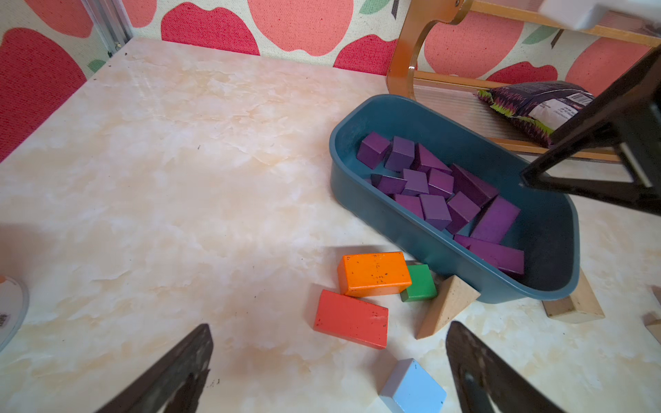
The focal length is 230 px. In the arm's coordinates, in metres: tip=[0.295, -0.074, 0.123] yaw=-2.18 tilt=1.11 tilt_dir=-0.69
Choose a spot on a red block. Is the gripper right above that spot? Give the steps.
Red block: pixel (349, 319)
Where the gripper would land: (305, 358)
Offset right in the image: about 0.034 m
Offset up in the image: about 0.024 m
Image right, in the arm's axes = (cos(yaw), sin(yaw)) = (cos(-2.18), sin(-2.18)) = (-0.572, -0.820)
Image up, in the arm's axes = (-sin(yaw), cos(yaw)) = (0.820, -0.572)
Move = offset right * image right + offset up * image up = 0.034 * (-0.572, -0.820) + 0.024 * (0.820, -0.572) = (0.000, -0.042) m
Target = tip + move = (0.295, -0.074) + (0.000, -0.042) = (0.295, -0.116) m
Length of the move = sqrt(0.000^2 + (-0.042)^2) = 0.042 m
Lined up (within 0.02 m)? 0.042 >= 0.02, so no
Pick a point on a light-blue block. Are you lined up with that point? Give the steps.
Light-blue block: pixel (411, 393)
Where the gripper would land: (305, 358)
Offset right in the image: about 0.072 m
Offset up in the image: about -0.021 m
Image right, in the arm's axes = (cos(yaw), sin(yaw)) = (cos(-2.18), sin(-2.18)) = (-0.572, -0.820)
Image up, in the arm's axes = (-sin(yaw), cos(yaw)) = (0.820, -0.572)
Move = offset right * image right + offset up * image up = 0.072 * (-0.572, -0.820) + (-0.021) * (0.820, -0.572) = (-0.058, -0.047) m
Target = tip + move = (0.295, -0.074) + (-0.058, -0.047) = (0.237, -0.121) m
Length of the move = sqrt((-0.058)^2 + (-0.047)^2) = 0.075 m
Lined up (within 0.02 m)? 0.075 >= 0.02, so no
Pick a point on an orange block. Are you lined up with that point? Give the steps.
Orange block: pixel (370, 274)
Where the gripper would land: (305, 358)
Offset right in the image: about 0.052 m
Offset up in the image: about 0.056 m
Image right, in the arm's axes = (cos(yaw), sin(yaw)) = (cos(-2.18), sin(-2.18)) = (-0.572, -0.820)
Image up, in the arm's axes = (-sin(yaw), cos(yaw)) = (0.820, -0.572)
Move = offset right * image right + offset up * image up = 0.052 * (-0.572, -0.820) + 0.056 * (0.820, -0.572) = (0.016, -0.075) m
Target = tip + move = (0.295, -0.074) + (0.016, -0.075) = (0.311, -0.149) m
Length of the move = sqrt(0.016^2 + (-0.075)^2) = 0.077 m
Lined up (within 0.02 m)? 0.077 >= 0.02, so no
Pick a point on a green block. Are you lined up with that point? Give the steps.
Green block: pixel (421, 291)
Where the gripper would land: (305, 358)
Offset right in the image: about 0.103 m
Offset up in the image: about 0.048 m
Image right, in the arm's axes = (cos(yaw), sin(yaw)) = (cos(-2.18), sin(-2.18)) = (-0.572, -0.820)
Image up, in the arm's axes = (-sin(yaw), cos(yaw)) = (0.820, -0.572)
Move = offset right * image right + offset up * image up = 0.103 * (-0.572, -0.820) + 0.048 * (0.820, -0.572) = (-0.020, -0.112) m
Target = tip + move = (0.295, -0.074) + (-0.020, -0.112) = (0.275, -0.186) m
Length of the move = sqrt((-0.020)^2 + (-0.112)^2) = 0.114 m
Lined up (within 0.02 m)? 0.114 >= 0.02, so no
